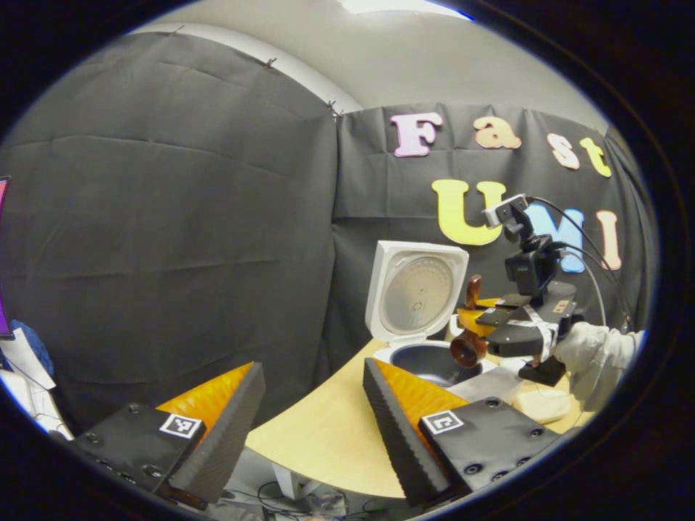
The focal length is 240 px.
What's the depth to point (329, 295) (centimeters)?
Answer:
Approximately 123cm
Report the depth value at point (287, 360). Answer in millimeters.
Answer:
Approximately 977mm
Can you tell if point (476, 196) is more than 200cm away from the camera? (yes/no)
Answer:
No
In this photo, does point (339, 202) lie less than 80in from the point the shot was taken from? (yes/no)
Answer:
Yes
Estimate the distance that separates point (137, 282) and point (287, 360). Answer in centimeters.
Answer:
Approximately 78cm
